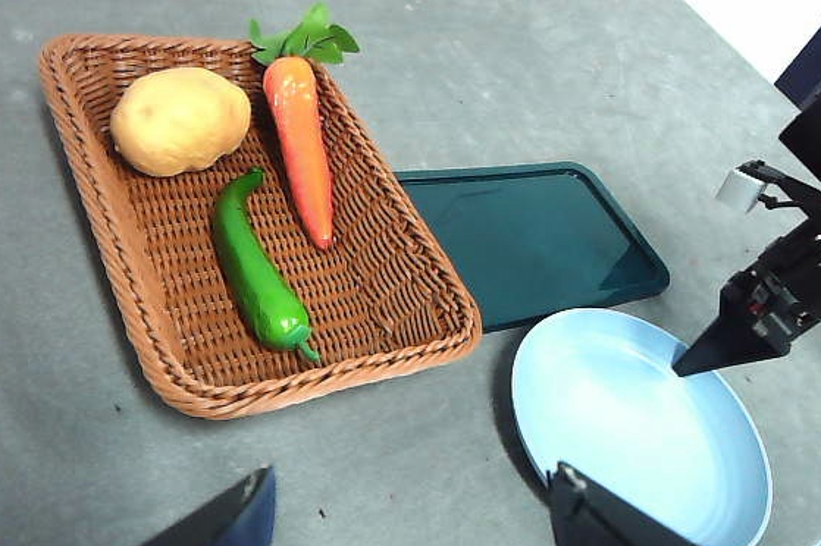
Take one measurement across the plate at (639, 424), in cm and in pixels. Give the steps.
Real size ≈ 19.1 cm
Edge pixels: (513, 368), (771, 475)
Size in pixels = √((771 - 513)² + (475 - 368)²) = 279 px
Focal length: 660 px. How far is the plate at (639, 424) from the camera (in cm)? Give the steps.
Distance = focal length × real size / size in pixels = 660 × 19.1 / 279 = 45.2 cm
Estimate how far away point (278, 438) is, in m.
0.376
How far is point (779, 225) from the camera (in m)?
0.731
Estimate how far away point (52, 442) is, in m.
0.332
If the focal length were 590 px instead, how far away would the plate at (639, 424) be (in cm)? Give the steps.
Distance = focal length × real size / size in pixels = 590 × 19.1 / 279 = 40.4 cm
